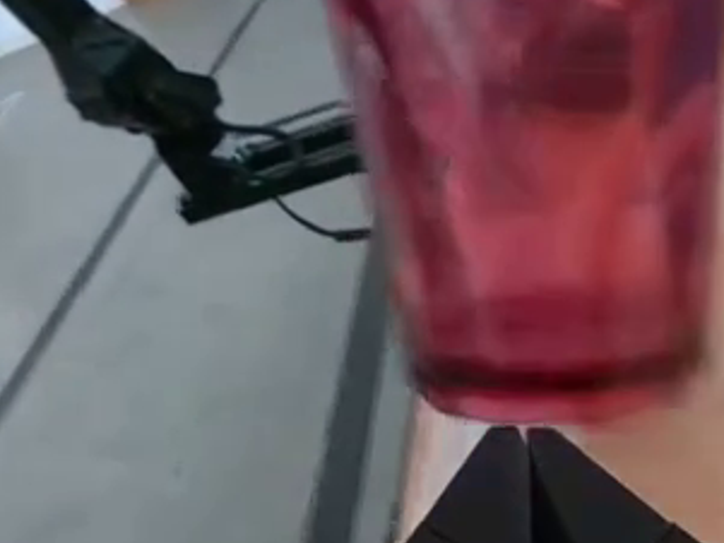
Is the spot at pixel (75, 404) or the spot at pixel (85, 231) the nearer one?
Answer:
the spot at pixel (75, 404)
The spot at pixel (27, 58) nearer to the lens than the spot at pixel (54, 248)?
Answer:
no
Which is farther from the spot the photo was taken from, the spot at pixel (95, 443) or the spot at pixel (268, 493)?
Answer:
the spot at pixel (95, 443)
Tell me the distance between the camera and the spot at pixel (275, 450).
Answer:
5.4 ft
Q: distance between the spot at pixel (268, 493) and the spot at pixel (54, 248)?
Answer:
5.6 ft
